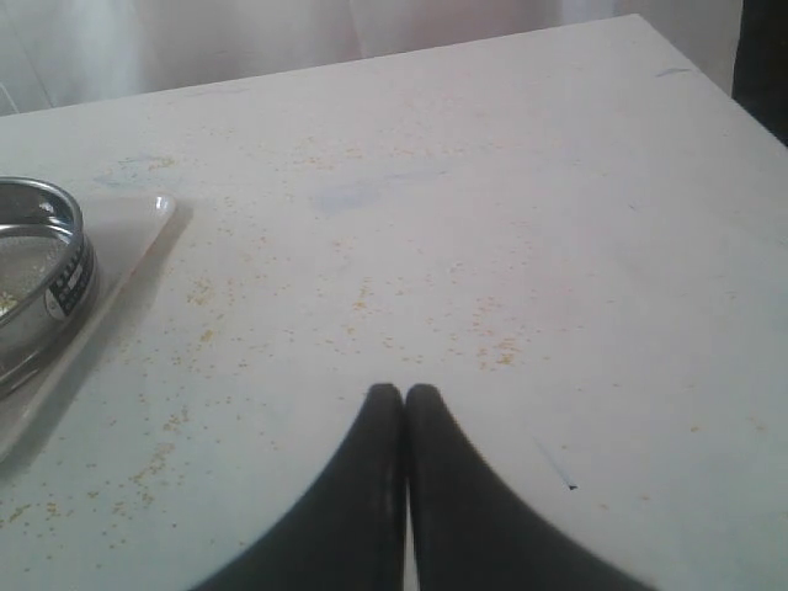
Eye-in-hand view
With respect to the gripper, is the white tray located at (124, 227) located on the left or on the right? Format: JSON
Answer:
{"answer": "left"}
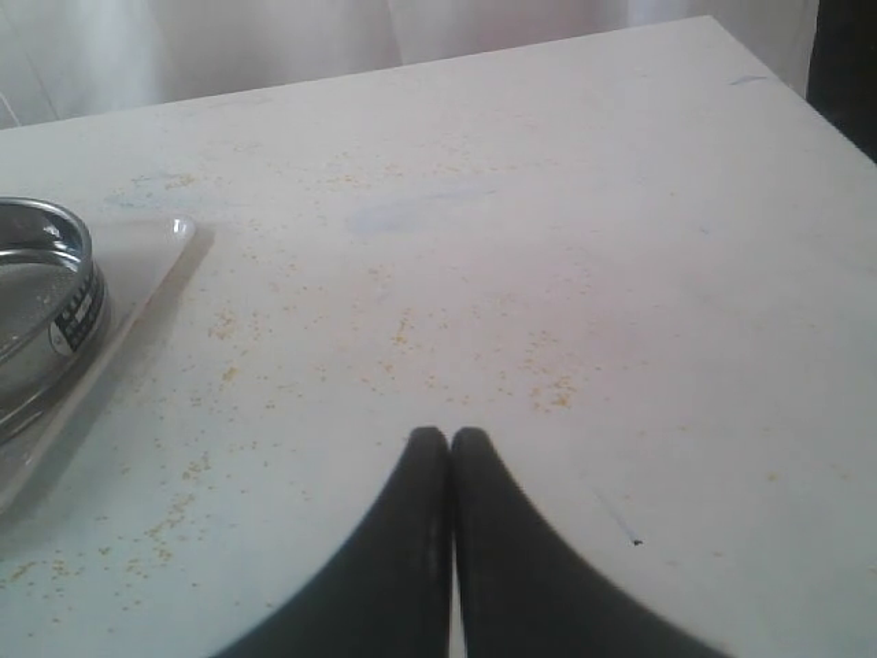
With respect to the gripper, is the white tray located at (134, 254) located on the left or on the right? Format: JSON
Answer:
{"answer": "left"}
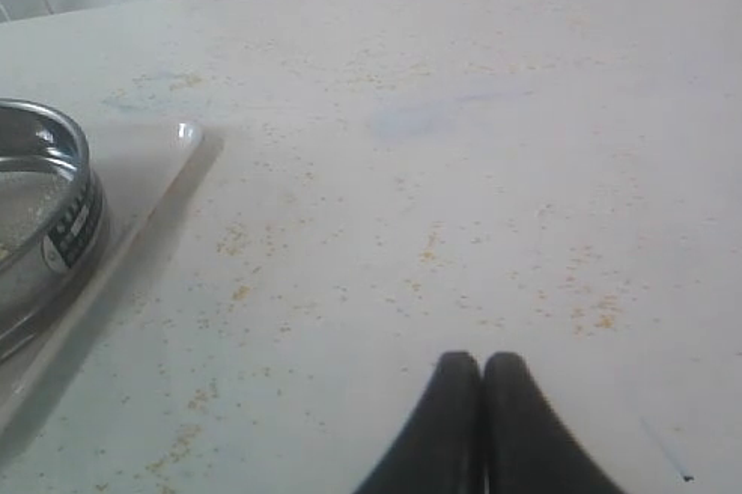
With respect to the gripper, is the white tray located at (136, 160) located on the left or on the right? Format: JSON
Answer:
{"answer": "left"}
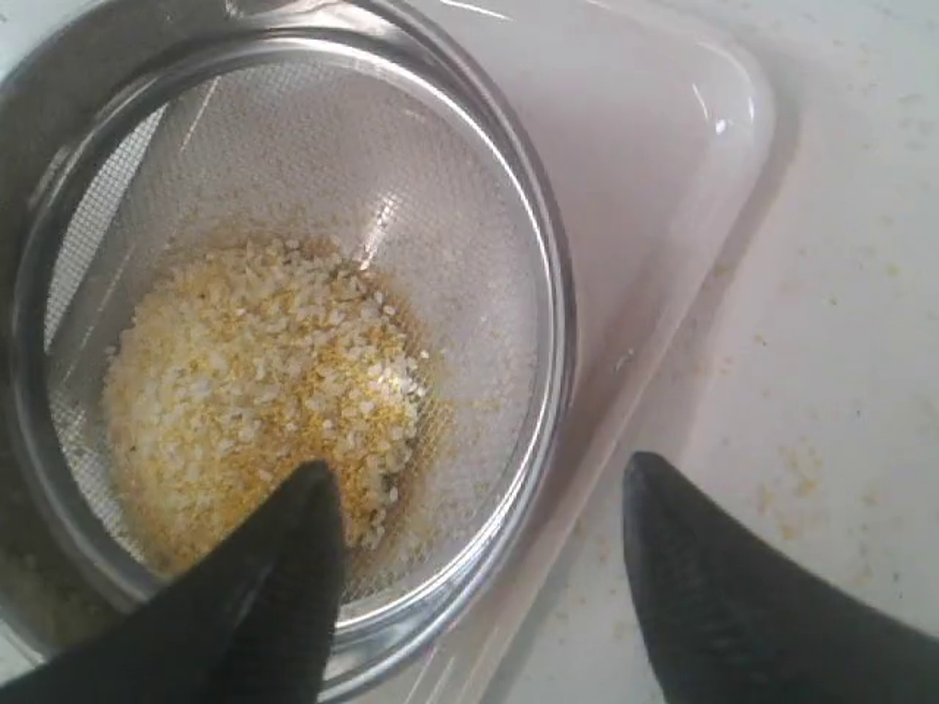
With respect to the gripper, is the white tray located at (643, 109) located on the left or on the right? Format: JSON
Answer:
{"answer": "right"}
